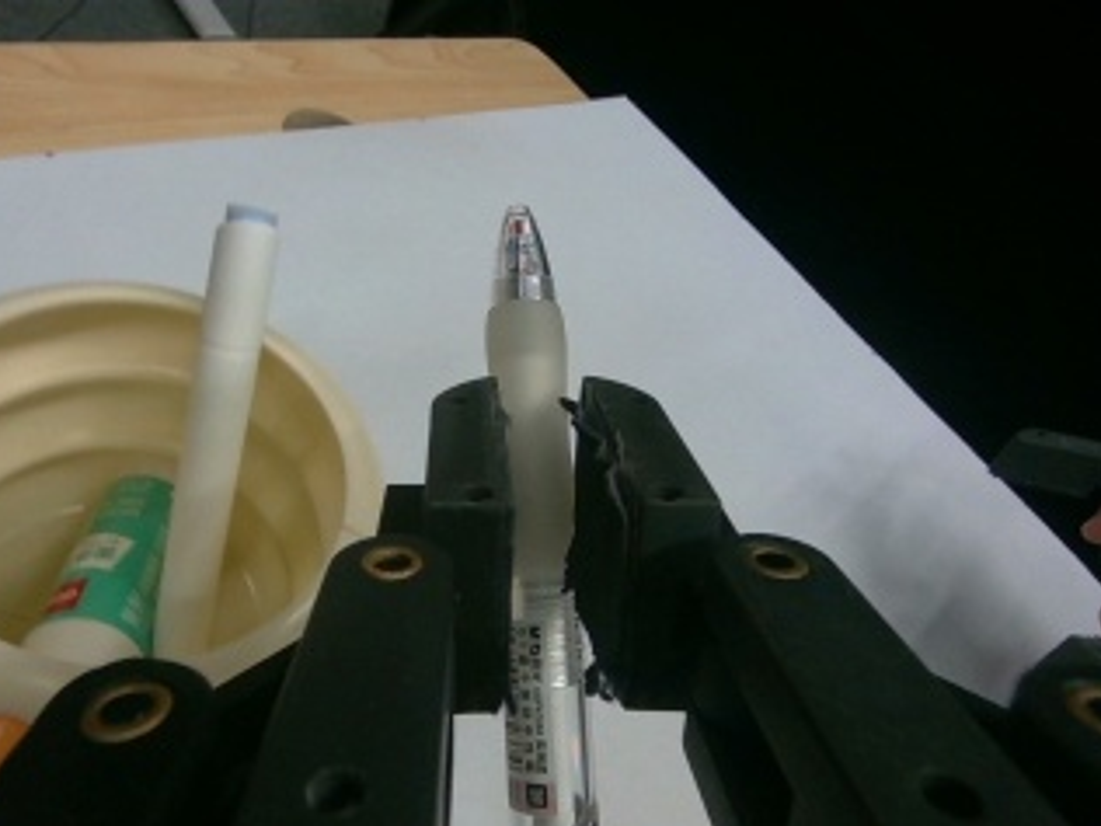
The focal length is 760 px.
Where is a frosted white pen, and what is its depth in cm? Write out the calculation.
Location: (242, 259)
Edges: (187, 428), (242, 437)
Span in pixels = √((242 − 187)² + (437 − 428)²) = 56 px
True span ≈ 1.1 cm
Distance = focal length × true span ÷ span in pixels = 760 × 1.1 ÷ 56 = 14.9 cm
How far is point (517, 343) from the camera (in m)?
0.106
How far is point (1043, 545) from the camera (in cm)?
44.0
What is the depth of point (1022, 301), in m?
0.710
